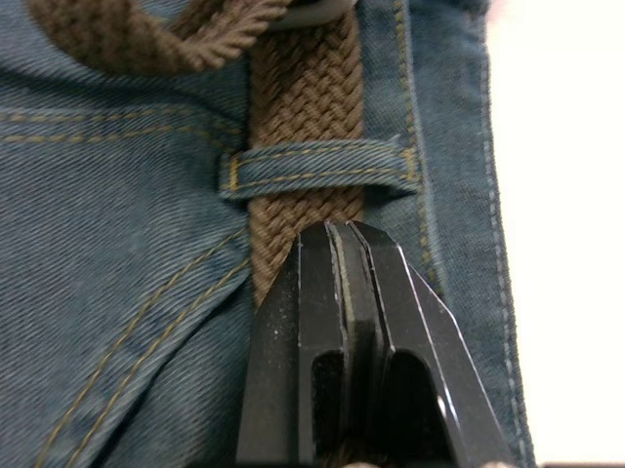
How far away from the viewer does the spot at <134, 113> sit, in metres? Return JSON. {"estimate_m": 0.097}
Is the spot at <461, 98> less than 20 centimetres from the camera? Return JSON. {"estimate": true}
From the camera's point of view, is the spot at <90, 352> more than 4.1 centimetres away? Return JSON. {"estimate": true}
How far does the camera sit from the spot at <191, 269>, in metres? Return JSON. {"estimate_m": 0.086}
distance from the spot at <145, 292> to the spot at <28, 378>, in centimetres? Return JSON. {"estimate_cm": 2.8}
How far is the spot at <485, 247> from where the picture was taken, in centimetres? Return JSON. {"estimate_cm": 10.5}
